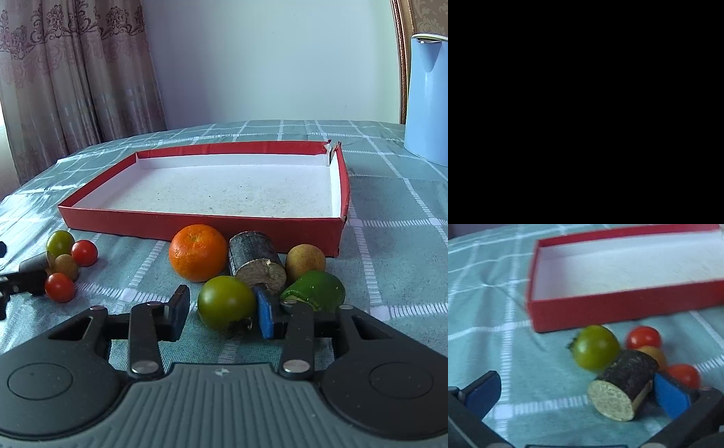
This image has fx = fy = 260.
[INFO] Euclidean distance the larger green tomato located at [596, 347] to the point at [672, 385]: 3.0 inches
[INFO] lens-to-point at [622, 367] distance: 6.1 inches
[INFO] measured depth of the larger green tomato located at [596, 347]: 7.4 inches
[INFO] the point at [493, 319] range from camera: 10.6 inches
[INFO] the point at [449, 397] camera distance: 3.5 inches
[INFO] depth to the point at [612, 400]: 5.9 inches
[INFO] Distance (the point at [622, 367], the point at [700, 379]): 2.2 inches
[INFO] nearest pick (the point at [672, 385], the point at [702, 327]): The point at [672, 385]
